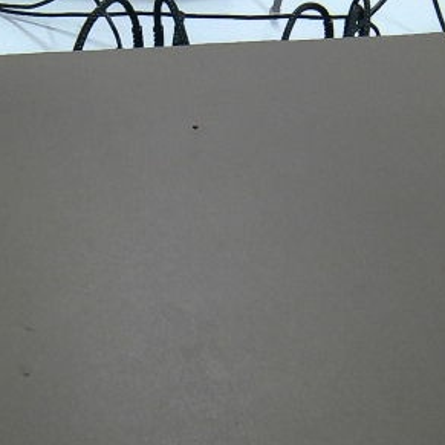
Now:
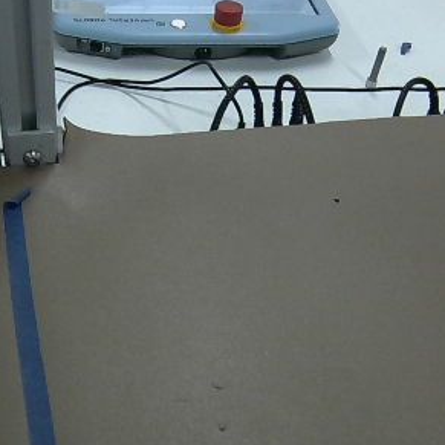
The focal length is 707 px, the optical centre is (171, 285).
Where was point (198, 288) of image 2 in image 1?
[23, 219]
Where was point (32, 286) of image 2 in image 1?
out of view
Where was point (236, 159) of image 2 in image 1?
[89, 81]
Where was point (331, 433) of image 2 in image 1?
[148, 375]
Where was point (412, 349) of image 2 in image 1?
[252, 284]
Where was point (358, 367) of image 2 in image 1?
[190, 304]
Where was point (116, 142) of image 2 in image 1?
out of view
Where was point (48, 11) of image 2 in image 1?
out of view
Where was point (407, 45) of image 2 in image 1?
out of view
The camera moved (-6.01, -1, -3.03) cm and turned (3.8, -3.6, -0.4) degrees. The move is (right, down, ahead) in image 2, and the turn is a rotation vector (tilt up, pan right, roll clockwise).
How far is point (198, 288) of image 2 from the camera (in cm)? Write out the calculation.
Same point in image 1: (23, 219)
Lens distortion: small
Without the rotation = (23, 219) rotated by (-3.8, 3.6, 0.4) degrees = (70, 266)
Parallax in x = 70 − 198 = -128 px
Pixels from centre = 70 − 171 = -101 px
Depth = (focal length × move right − pixels from centre × move ahead) / parallax = (707 × (-6.01) − (-101) × (-3.03)) / (-128) = (-4249.07 − 306.03) / (-128) = -4555.1 / (-128) = 35.6 cm
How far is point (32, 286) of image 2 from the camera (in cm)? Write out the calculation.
Same point in image 1: out of view, so can't triangulate
Depth by eye ≈ 34.7 cm
